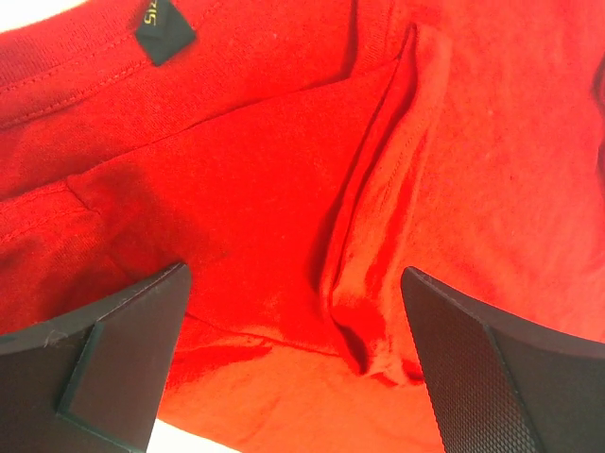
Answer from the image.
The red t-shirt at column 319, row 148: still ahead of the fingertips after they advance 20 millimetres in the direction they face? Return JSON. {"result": true}
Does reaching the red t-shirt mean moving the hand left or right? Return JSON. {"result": "right"}
